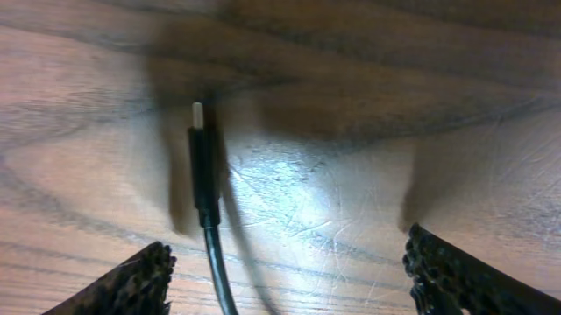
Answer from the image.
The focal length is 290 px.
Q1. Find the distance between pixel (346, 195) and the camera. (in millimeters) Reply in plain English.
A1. Pixel (346, 195) appears at a camera distance of 94 mm.

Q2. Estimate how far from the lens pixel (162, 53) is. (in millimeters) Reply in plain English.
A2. In camera coordinates, pixel (162, 53) has a depth of 75 mm.

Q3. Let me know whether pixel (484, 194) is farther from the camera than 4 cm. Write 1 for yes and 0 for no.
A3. 1

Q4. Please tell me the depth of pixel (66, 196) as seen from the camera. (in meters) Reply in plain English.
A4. From the lens, pixel (66, 196) is about 0.099 m away.

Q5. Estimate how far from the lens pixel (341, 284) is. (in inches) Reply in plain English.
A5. From the viewpoint of this photo, pixel (341, 284) is 4.6 in away.

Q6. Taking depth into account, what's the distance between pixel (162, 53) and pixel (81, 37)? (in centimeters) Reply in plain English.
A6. The real-world distance between pixel (162, 53) and pixel (81, 37) is approximately 2.1 cm.

